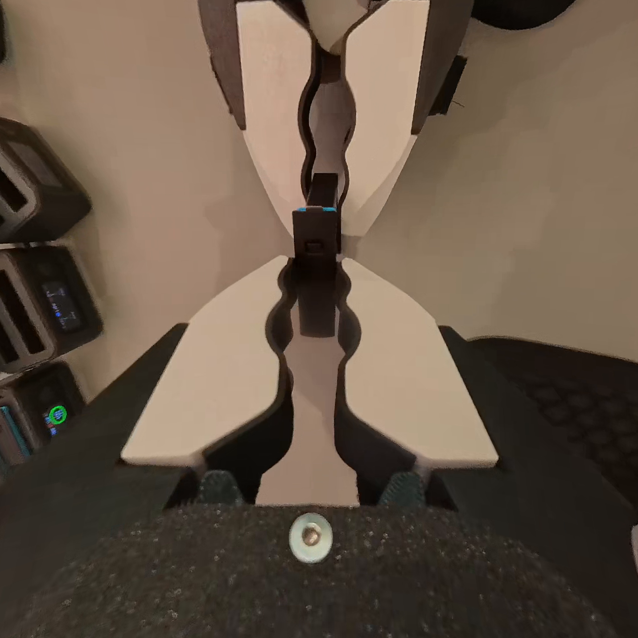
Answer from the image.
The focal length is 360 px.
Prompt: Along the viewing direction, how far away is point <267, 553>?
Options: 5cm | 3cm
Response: 5cm

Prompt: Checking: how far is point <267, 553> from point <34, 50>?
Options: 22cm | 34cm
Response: 34cm

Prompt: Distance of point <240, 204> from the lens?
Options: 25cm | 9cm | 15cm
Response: 25cm

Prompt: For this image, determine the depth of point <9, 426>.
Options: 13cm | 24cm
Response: 24cm

